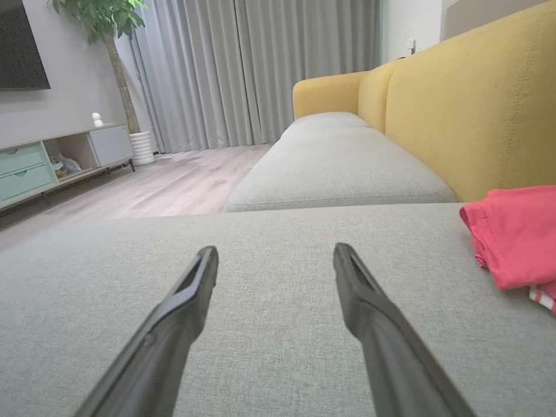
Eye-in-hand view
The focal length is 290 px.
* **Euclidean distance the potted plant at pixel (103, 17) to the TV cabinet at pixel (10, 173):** 1.89 m.
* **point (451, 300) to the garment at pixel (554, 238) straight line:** 0.11 m.
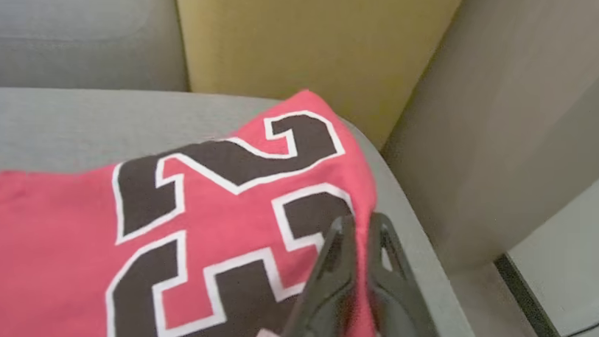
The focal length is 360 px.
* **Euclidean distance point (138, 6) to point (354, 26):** 0.27 m.
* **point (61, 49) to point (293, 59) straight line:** 0.23 m.
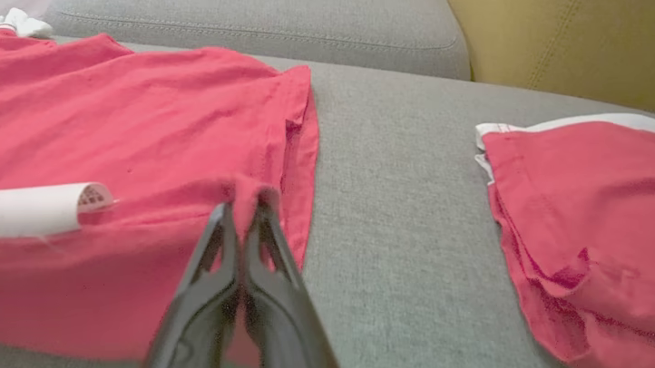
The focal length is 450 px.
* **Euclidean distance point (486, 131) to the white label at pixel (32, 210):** 0.25 m.
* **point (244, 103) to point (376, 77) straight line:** 0.14 m.
